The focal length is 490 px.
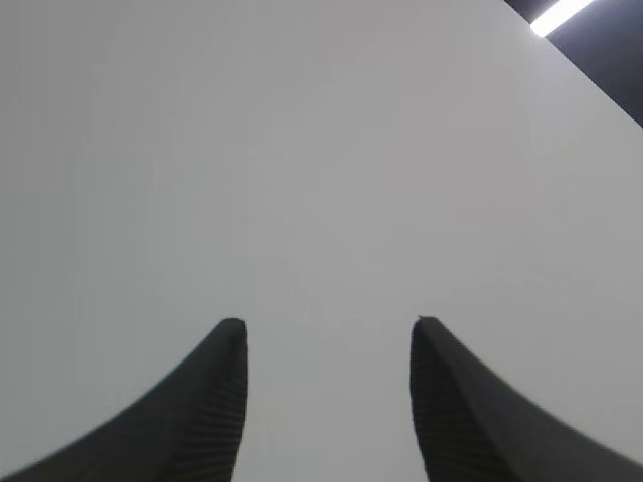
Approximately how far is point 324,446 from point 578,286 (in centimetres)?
45.8

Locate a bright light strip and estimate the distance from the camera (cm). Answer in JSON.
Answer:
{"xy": [563, 15], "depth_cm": 94.6}

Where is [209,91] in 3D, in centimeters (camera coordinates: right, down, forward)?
(-15.4, -18.2, 68.0)

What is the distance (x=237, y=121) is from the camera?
26.72 inches

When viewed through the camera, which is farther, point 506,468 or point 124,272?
point 124,272

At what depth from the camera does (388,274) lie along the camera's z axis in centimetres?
66.7

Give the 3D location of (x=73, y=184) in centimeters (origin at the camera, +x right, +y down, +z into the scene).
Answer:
(-29.1, -4.7, 58.5)

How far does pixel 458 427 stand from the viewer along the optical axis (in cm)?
8.5

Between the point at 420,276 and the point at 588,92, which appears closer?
the point at 420,276

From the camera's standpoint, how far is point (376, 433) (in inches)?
23.31

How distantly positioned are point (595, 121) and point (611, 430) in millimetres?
519

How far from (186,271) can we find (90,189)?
0.487ft

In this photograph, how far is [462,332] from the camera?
672 millimetres

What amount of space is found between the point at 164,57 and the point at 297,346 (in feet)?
1.399

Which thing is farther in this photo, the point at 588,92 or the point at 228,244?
the point at 588,92

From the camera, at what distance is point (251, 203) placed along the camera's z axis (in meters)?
0.643

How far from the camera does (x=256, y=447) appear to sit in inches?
21.70

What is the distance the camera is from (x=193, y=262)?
595 millimetres
